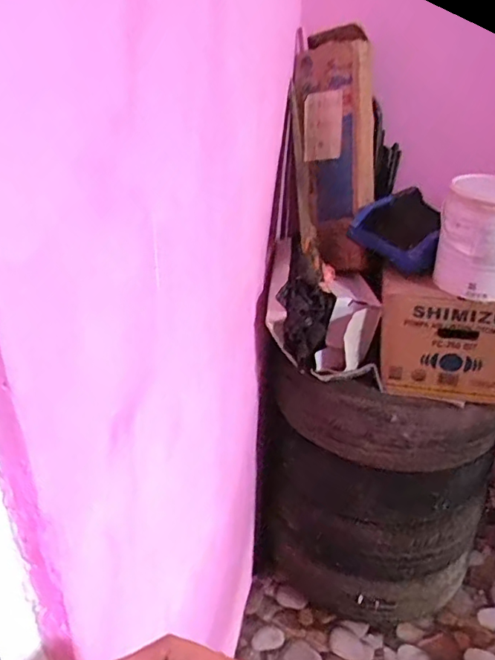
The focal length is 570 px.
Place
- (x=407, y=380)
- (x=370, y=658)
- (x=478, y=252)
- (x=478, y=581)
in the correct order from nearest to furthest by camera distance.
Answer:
(x=478, y=252) < (x=407, y=380) < (x=370, y=658) < (x=478, y=581)

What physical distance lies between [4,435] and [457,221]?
3.112 feet

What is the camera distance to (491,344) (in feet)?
3.702

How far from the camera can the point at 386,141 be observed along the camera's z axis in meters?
1.467

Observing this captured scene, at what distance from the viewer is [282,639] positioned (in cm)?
146.8

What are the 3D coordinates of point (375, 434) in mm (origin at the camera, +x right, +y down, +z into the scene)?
(280, 228, 1228)

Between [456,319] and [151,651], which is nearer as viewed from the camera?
[151,651]

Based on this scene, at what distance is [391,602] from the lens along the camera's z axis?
4.776 feet

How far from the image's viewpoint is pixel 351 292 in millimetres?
1224

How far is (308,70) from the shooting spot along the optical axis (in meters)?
1.359

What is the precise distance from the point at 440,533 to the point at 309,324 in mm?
624

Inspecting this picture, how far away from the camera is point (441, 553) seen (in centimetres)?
137.9

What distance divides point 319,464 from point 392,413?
225 mm

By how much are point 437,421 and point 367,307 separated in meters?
0.300

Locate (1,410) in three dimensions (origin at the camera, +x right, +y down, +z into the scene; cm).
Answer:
(-13.5, 4.4, 31.0)

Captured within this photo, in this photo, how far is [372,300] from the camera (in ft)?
3.972

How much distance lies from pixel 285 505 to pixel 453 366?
1.843ft

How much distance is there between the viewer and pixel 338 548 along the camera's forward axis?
1424mm

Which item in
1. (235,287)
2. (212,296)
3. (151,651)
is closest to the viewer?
(151,651)

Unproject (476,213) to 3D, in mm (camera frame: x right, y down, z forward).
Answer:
(424, -215, 1048)

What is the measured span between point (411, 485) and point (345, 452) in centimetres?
16.5

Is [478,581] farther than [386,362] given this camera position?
Yes
